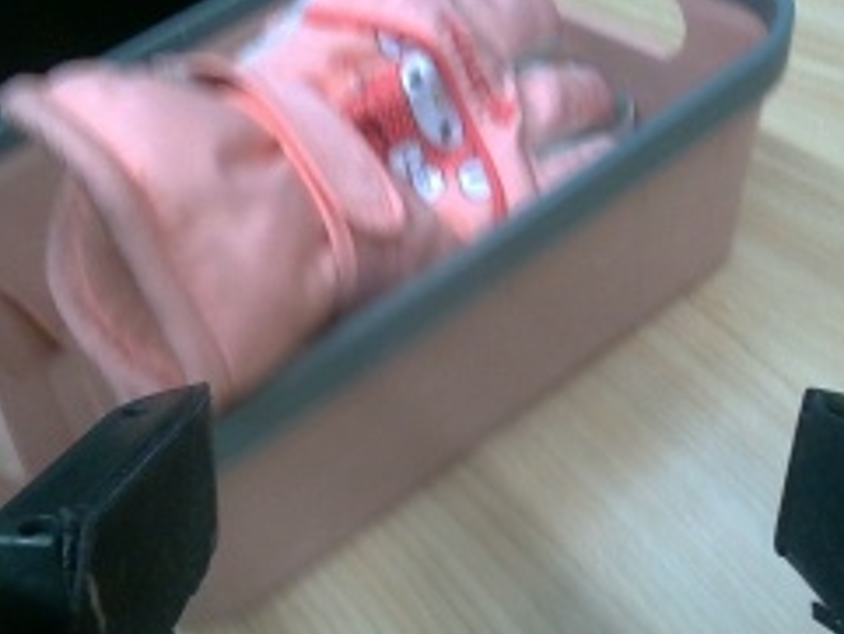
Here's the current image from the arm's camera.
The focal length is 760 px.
**Question:** Jaw opening for the pink glove @ column 236, row 215? Report lengths in meters. Just the number.
**Answer:** 0.076

